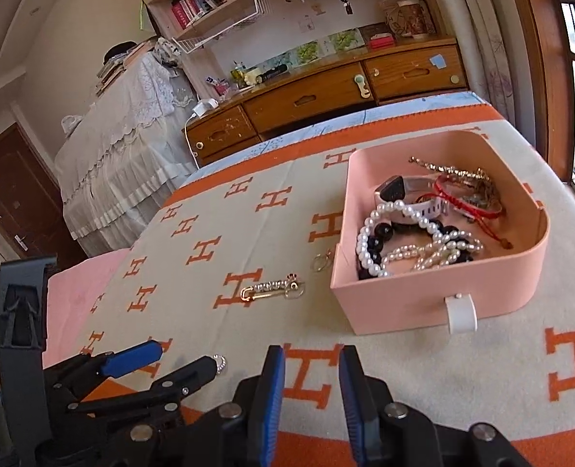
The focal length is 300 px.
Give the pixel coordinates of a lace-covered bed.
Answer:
(127,138)

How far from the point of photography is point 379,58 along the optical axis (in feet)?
2.76

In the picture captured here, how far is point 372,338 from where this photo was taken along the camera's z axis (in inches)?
6.72

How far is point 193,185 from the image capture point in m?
0.63

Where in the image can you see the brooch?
(218, 362)

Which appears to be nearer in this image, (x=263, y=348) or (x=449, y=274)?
(x=449, y=274)

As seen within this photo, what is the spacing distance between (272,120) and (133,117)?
78.2 centimetres

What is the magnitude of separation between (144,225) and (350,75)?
4.431ft

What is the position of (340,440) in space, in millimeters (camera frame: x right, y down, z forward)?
(27, 111, 129)

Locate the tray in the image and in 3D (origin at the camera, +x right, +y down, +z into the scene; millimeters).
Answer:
[436, 292], at (78, 29, 139)

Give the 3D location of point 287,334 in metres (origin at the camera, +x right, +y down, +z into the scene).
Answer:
(0.000, 0.073, 0.205)

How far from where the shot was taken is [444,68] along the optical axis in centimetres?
77.6

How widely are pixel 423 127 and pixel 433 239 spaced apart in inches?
10.09

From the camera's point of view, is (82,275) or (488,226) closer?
(488,226)

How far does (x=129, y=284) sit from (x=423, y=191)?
42.1 cm

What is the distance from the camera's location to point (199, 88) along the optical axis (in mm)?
1384

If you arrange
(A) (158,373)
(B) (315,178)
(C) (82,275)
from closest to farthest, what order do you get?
1. (A) (158,373)
2. (B) (315,178)
3. (C) (82,275)

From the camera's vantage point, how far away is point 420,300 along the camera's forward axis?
144 millimetres

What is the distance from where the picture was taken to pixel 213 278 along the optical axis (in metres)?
0.31

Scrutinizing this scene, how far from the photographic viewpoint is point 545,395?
0.292 ft
